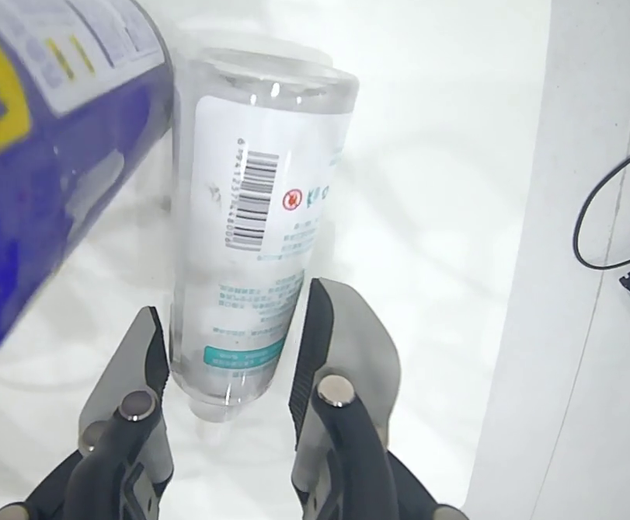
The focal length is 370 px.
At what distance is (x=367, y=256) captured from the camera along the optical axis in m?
0.14

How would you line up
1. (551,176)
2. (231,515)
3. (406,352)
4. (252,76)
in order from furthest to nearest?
(551,176) > (231,515) > (406,352) > (252,76)

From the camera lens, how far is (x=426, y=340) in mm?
167

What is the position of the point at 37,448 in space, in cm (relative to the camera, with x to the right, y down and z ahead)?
(-15.8, 10.9, 18.3)

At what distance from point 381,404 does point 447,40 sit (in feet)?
0.32

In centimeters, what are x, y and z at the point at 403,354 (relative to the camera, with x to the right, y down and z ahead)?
(3.9, 4.3, 17.0)

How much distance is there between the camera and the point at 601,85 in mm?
694

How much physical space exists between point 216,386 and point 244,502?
0.18 metres

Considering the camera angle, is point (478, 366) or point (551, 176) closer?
point (478, 366)

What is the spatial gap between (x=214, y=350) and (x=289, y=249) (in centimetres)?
3.4

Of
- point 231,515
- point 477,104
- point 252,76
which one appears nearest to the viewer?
point 252,76

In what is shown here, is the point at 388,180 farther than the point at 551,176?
No

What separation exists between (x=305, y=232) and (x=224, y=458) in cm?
17.5

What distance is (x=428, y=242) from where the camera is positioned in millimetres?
141

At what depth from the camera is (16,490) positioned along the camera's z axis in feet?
0.67

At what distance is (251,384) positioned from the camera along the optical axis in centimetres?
10.5

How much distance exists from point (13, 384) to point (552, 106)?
840 mm

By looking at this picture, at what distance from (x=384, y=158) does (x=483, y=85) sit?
0.106 ft

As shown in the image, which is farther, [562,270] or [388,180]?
[562,270]

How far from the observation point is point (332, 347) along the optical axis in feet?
0.31

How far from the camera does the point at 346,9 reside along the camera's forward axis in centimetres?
10.0

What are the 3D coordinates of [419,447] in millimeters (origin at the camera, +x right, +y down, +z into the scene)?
(58, 105, 207)

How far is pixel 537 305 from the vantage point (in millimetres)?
910
